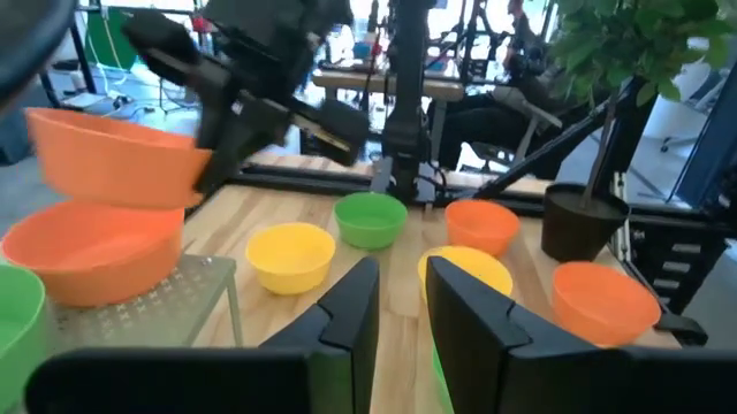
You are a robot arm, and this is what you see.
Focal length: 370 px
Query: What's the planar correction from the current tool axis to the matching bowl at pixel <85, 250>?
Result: 24.9 cm to the left / 8.0 cm down
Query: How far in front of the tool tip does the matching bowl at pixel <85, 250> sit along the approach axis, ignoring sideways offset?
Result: 18.1 cm
